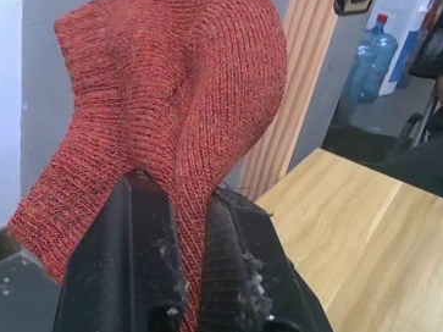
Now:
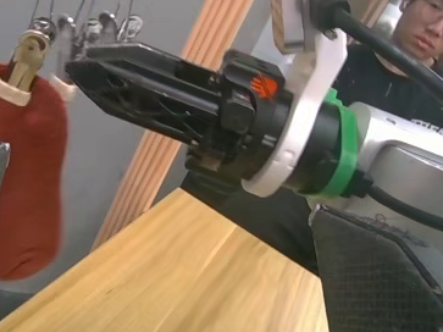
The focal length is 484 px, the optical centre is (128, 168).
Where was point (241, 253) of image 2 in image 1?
[416, 214]
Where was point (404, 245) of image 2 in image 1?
on the gripper
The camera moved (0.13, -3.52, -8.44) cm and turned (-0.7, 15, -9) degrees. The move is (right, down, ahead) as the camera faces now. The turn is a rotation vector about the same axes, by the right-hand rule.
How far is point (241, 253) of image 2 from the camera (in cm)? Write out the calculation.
In image 1: (416, 214)
Lens distortion: too large to triangulate
Depth: about 62.7 cm
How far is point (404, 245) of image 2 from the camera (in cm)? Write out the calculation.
In image 1: it moves with the camera, so can't triangulate
Depth: about 7.9 cm
